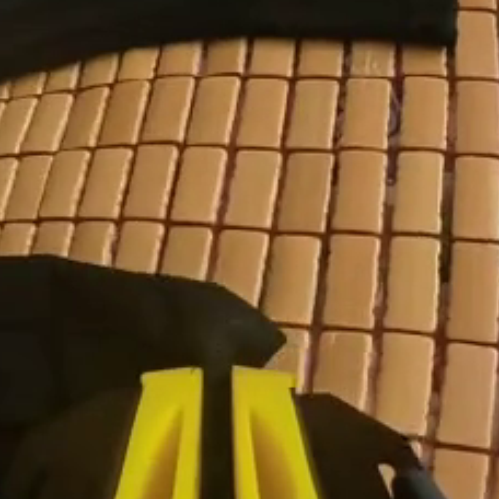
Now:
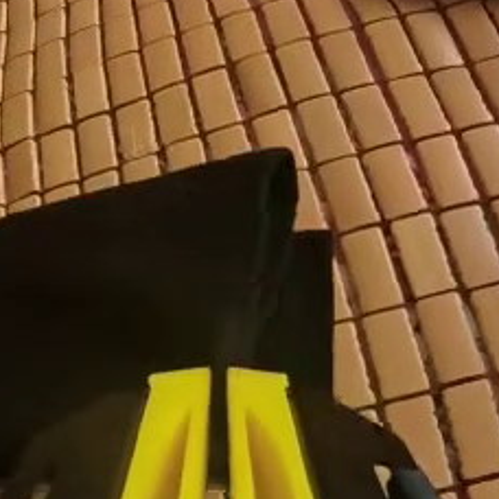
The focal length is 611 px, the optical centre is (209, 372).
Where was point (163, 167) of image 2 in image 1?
[395, 97]
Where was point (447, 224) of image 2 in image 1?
out of view
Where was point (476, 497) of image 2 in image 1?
out of view
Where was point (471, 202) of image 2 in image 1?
out of view
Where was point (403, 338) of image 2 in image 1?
out of view
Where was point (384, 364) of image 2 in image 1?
out of view
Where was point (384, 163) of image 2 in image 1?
out of view
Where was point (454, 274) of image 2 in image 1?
out of view
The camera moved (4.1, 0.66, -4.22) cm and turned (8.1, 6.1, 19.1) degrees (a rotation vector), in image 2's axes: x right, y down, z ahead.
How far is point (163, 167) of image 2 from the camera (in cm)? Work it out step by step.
Same point in image 1: (395, 97)
Lens distortion: too large to triangulate
Depth by eye ≈ 31.1 cm
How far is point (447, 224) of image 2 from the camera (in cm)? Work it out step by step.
Same point in image 1: out of view, so can't triangulate
Depth by eye ≈ 25.9 cm
